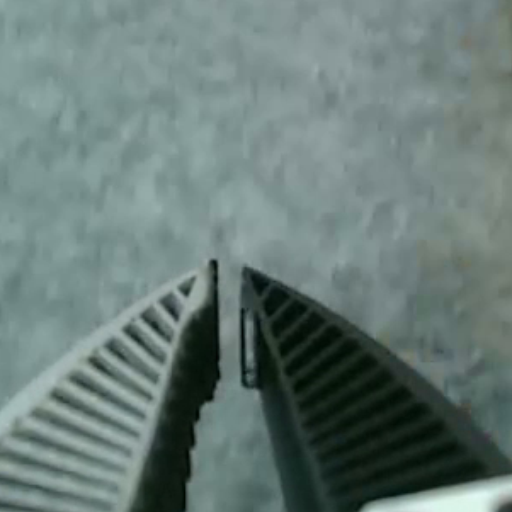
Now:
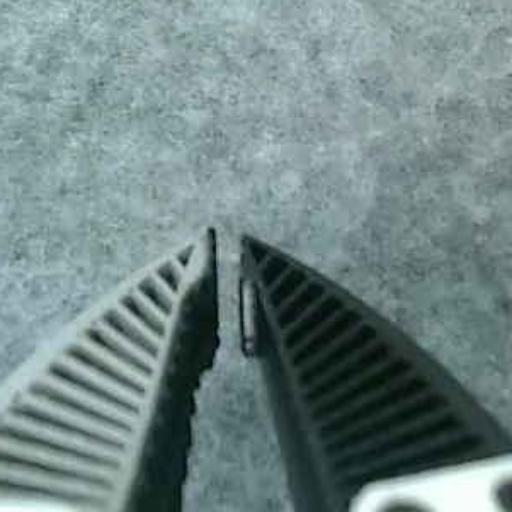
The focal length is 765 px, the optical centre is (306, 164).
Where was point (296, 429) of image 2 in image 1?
on the gripper
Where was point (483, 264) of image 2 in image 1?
hidden
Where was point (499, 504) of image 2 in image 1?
on the gripper
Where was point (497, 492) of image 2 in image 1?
on the gripper
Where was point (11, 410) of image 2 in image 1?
on the gripper
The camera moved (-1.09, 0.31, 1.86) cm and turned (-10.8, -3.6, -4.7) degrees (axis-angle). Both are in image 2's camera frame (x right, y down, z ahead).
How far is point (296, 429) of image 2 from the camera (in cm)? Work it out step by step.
In image 1: it moves with the camera, so can't triangulate
Estimated depth ~ 9.6 cm
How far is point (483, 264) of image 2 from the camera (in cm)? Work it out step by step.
In image 1: hidden, so can't triangulate
Estimated depth ~ 17.5 cm
